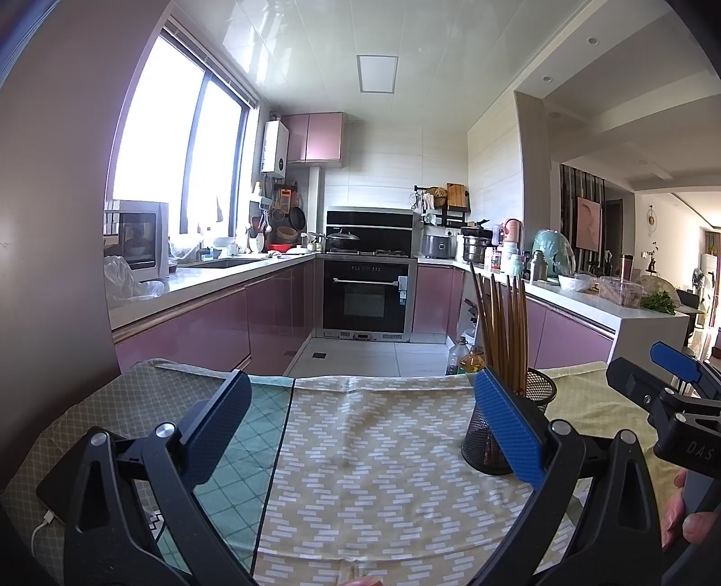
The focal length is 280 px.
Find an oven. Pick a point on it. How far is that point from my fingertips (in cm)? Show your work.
Where the fingertips would meet: pixel (361, 363), depth ~ 13.1 cm
Oven: pixel (369, 298), depth ~ 252.3 cm
Ahead = object depth - fingertip depth = 252.3 - 13.1 = 239.2 cm
Right of the fingertips ~ 6.3 cm
Down from the fingertips ~ 2.5 cm
Distance = sqrt(ahead**2 + right**2 + down**2) = sqrt(239.2**2 + 6.3**2 + 2.5**2) = 239.3 cm
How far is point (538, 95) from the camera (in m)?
1.41
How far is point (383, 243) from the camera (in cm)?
277.9
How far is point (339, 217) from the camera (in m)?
2.82
